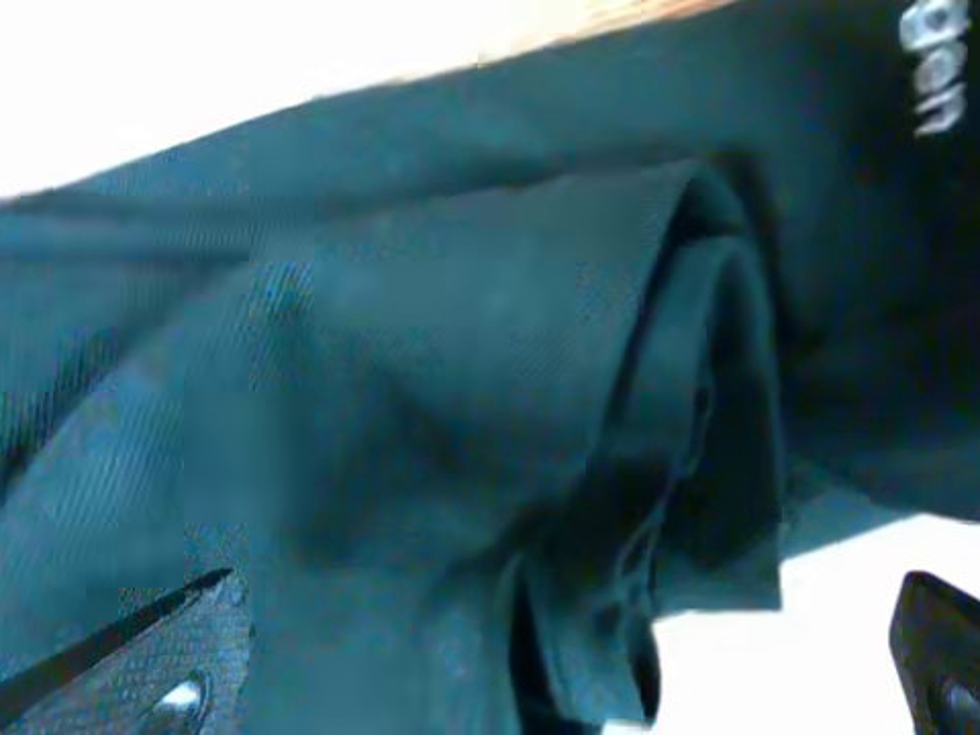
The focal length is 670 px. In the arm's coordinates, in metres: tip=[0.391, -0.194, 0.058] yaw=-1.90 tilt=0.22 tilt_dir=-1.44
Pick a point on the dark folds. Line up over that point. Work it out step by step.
Dark folds: pixel (533, 388)
Spot straight below the gripper: (536, 476)
Gap right in the picture ~ 0.000 m
Gap up in the picture ~ 0.019 m
Picture right, in the arm's axes = (cos(yaw), sin(yaw)) = (cos(-1.90), sin(-1.90)) = (-0.323, -0.946)
Picture up, in the arm's axes = (-sin(yaw), cos(yaw)) = (0.946, -0.323)
Move = gap right * picture right + gap up * picture up = 0.000 * (-0.323, -0.946) + 0.019 * (0.946, -0.323) = (0.018, -0.006) m
Target = tip + move = (0.391, -0.194) + (0.018, -0.006) = (0.409, -0.200) m
Distance to move = sqrt(0.018**2 + (-0.006)**2) = 0.019 m
Lined up before moving (within 0.02 m)? 0.019 < 0.02, so yes
